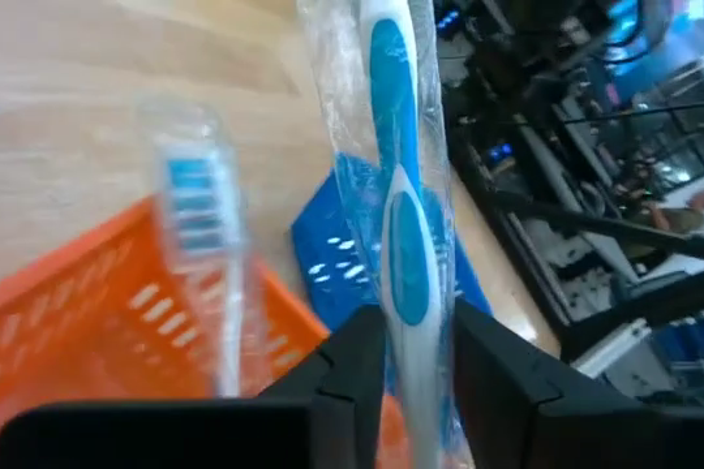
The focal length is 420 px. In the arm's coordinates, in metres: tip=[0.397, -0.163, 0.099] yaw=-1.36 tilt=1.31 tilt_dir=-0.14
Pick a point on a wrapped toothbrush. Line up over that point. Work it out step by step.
Wrapped toothbrush: pixel (398, 196)
Where the gripper would land: (176, 417)
Gap right in the picture: about -0.028 m, after correcting for the viewing angle (in raw pixels, the point is right of the landing spot)
Gap up in the picture: about 0.007 m
Picture right, in the arm's axes = (cos(yaw), sin(yaw)) = (cos(-1.36), sin(-1.36)) = (0.209, -0.978)
Picture up, in the arm's axes = (-sin(yaw), cos(yaw)) = (0.978, 0.209)
Move = gap right * picture right + gap up * picture up = -0.028 * (0.209, -0.978) + 0.007 * (0.978, 0.209) = (0.001, 0.029) m
Target = tip + move = (0.397, -0.163) + (0.001, 0.029) = (0.398, -0.134) m
Distance to move = sqrt(0.001^2 + 0.029^2) = 0.029 m
Lined up already (within 0.02 m)? 0.029 >= 0.02, so no
